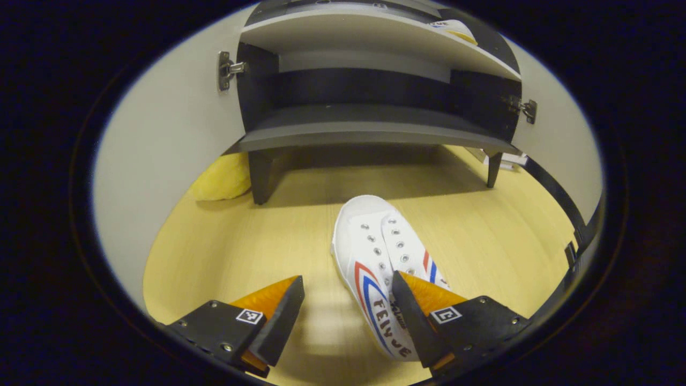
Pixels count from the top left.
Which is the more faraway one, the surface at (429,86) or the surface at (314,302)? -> surface at (429,86)
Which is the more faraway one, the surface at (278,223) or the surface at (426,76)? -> surface at (426,76)
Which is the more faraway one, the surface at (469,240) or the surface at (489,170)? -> surface at (489,170)
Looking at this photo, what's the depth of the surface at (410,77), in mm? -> 317
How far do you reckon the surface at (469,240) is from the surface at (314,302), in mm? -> 225
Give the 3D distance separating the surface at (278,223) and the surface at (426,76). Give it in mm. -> 524
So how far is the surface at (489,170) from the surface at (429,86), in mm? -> 292
